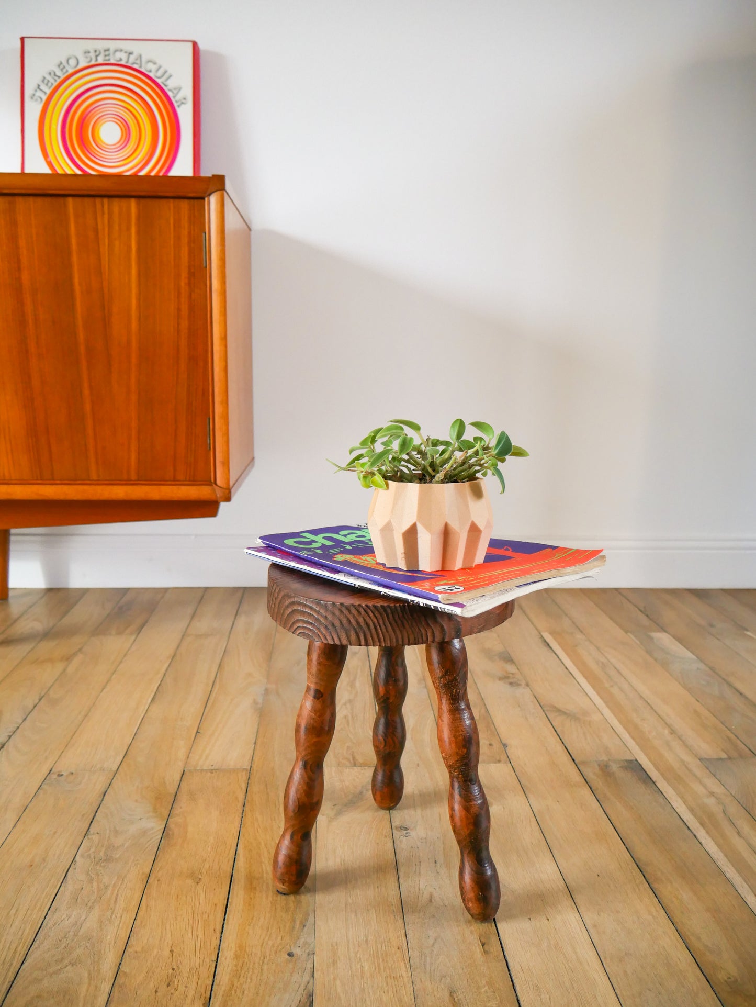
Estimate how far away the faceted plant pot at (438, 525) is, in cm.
86.8
